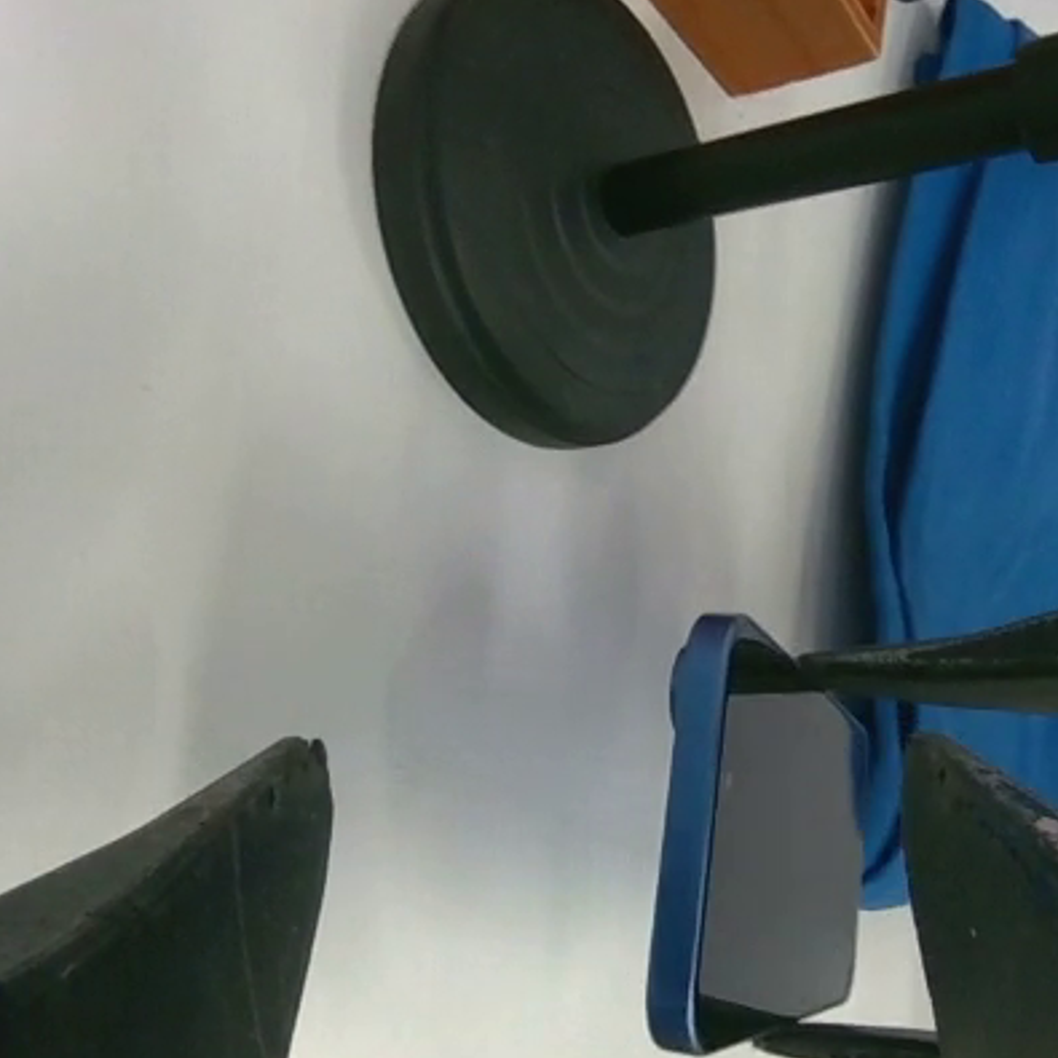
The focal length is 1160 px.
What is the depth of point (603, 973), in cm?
31.0
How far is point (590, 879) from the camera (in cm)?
30.5
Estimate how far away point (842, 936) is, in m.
0.277
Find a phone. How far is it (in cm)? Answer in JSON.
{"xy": [753, 938], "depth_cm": 20.1}
